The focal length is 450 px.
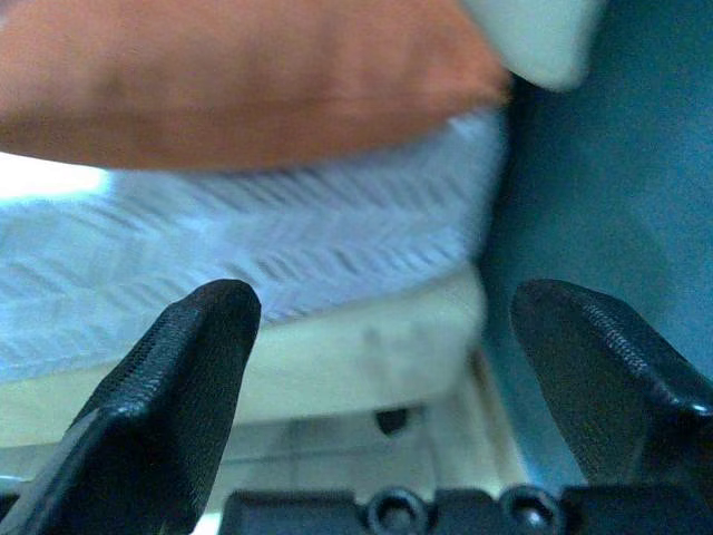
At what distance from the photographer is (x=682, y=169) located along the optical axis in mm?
258

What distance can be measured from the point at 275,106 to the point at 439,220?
168 millimetres

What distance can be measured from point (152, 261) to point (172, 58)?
0.164 metres

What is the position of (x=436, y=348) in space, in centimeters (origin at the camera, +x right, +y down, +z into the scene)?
(7.6, 8.3, 43.8)

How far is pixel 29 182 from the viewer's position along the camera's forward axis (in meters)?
0.276

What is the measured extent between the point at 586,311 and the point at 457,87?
15.2 centimetres

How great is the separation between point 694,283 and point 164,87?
0.980ft

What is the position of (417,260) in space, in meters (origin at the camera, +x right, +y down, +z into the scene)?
(0.046, -0.002, 0.349)

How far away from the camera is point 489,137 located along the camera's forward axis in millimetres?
303

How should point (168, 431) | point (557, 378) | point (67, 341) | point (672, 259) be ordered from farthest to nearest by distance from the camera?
point (67, 341) → point (672, 259) → point (557, 378) → point (168, 431)

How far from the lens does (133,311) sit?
0.338m

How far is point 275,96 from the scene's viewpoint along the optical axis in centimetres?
19.5

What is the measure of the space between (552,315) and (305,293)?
272 millimetres

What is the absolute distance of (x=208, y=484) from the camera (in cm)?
7.6

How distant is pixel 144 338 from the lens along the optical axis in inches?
2.74

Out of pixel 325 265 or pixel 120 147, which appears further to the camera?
pixel 325 265

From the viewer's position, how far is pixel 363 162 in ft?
0.929

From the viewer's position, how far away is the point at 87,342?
35.7 cm

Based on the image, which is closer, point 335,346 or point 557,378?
point 557,378

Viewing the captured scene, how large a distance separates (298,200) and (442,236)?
0.118m

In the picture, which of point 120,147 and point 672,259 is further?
point 672,259

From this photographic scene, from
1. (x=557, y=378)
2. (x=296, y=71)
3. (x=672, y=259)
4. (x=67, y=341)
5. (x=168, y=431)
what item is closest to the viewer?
(x=168, y=431)

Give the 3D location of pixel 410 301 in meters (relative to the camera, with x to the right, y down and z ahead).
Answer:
(0.045, 0.033, 0.381)
